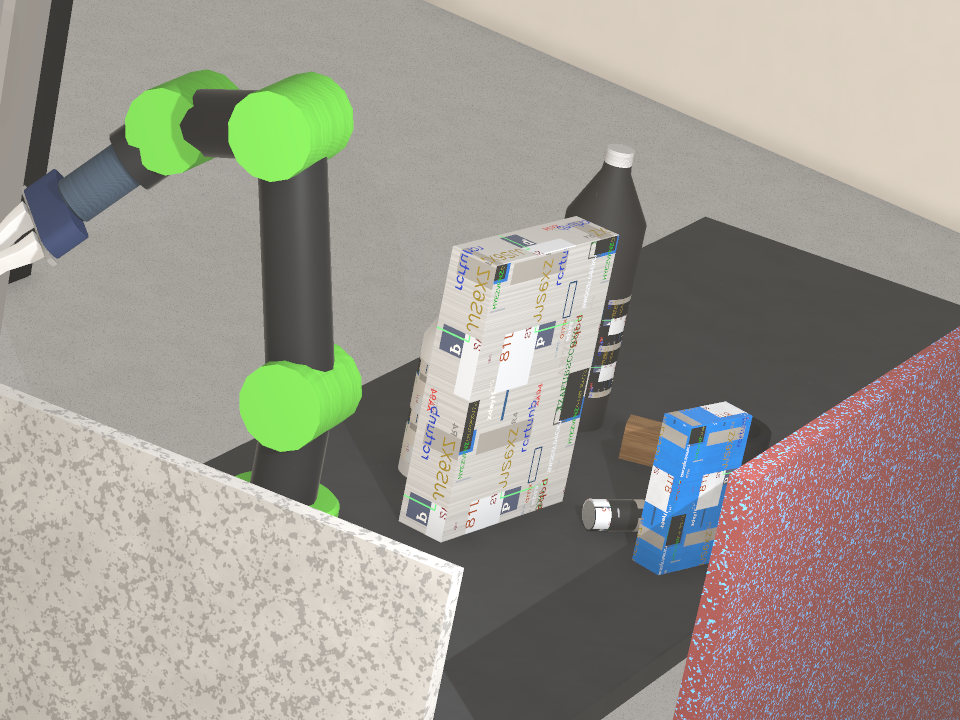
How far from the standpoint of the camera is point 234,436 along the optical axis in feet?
18.25

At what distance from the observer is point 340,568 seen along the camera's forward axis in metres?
3.08

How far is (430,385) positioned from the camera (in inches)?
146.06

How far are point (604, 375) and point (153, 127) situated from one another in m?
0.64

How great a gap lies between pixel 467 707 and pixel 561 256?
1.727 ft

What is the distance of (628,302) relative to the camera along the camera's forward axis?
13.302 feet

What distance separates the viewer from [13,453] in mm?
3212

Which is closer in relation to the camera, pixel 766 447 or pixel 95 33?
pixel 766 447

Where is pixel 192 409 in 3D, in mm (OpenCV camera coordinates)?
(-429, 74, 5627)

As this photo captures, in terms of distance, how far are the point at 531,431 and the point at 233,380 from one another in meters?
2.02

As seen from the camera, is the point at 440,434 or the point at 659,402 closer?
the point at 440,434

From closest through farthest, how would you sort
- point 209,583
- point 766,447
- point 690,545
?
point 209,583 → point 690,545 → point 766,447

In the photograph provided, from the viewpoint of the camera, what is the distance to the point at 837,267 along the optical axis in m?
4.77

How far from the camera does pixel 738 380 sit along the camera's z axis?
432.3 cm

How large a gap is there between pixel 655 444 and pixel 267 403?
0.56 metres

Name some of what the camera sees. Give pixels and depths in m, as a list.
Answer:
- battery (612, 514): 3.825 m

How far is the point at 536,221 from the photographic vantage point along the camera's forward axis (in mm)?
6737

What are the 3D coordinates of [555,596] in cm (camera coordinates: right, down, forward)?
(7.4, 23.0, 367.1)
